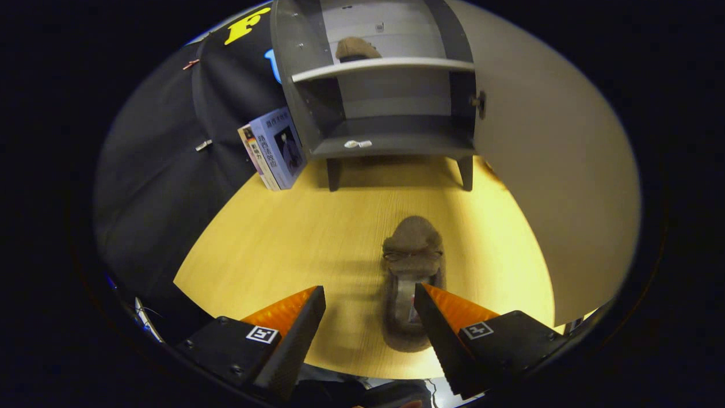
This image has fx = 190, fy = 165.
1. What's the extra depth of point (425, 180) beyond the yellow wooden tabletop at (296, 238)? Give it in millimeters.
67 mm
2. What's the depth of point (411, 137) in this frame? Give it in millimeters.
375 mm
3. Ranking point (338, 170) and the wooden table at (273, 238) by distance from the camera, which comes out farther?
Point (338, 170)
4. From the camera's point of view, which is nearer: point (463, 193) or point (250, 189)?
Point (463, 193)
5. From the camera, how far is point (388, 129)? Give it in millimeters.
432 mm
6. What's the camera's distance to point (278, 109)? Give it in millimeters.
431 mm
